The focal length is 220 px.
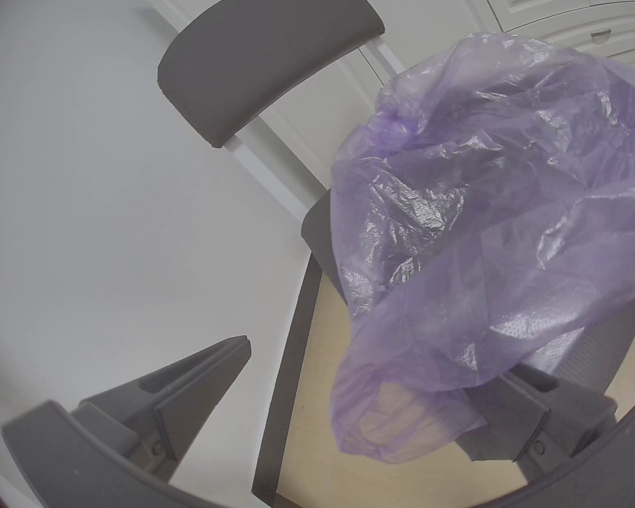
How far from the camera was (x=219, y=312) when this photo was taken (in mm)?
609

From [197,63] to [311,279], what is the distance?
2.682ft

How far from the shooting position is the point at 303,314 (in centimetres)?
83.9

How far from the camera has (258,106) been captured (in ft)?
0.91

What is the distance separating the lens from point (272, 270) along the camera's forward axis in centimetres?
80.4

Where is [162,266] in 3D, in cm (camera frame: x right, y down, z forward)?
(-42.0, 4.0, 52.4)

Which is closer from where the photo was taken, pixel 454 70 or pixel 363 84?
pixel 454 70

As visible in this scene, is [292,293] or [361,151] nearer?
[361,151]

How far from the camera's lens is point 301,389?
68.3 centimetres

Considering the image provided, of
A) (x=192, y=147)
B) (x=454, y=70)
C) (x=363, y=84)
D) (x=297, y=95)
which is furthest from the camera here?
(x=192, y=147)

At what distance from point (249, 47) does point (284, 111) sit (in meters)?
0.45

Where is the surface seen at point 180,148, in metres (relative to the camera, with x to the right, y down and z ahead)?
(-0.485, -0.353, 0.639)

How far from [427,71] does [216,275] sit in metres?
0.69

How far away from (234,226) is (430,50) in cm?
82.9

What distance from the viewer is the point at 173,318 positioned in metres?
0.51

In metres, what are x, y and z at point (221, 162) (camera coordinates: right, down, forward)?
(-0.376, -0.342, 0.761)

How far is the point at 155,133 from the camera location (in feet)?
1.86

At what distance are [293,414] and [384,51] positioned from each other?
1005 mm

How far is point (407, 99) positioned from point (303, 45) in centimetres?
19.1

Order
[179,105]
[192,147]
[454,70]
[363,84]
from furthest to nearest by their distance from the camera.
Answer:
1. [192,147]
2. [363,84]
3. [179,105]
4. [454,70]

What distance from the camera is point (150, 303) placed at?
0.48m

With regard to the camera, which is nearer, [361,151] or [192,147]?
[361,151]

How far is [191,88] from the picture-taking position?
0.23 meters
